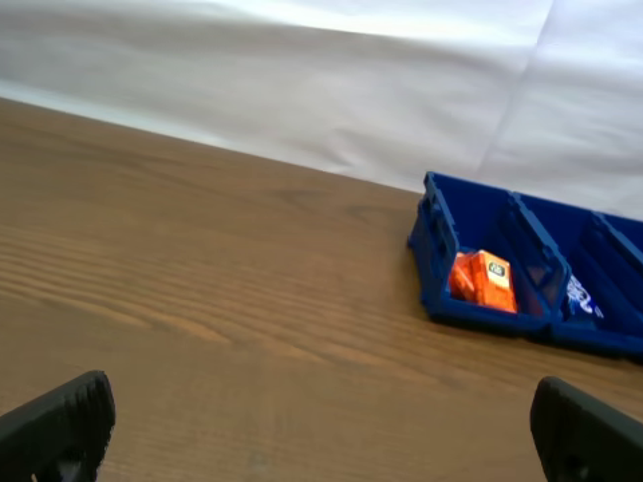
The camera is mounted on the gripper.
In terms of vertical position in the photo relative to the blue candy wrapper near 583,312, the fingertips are further down.
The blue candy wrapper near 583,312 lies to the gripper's right.
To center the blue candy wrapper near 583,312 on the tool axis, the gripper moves 9.3 inches to the right and 6.5 inches down.
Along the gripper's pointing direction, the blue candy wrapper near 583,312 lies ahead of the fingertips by 10.9 inches.
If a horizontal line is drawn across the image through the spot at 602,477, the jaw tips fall above it.
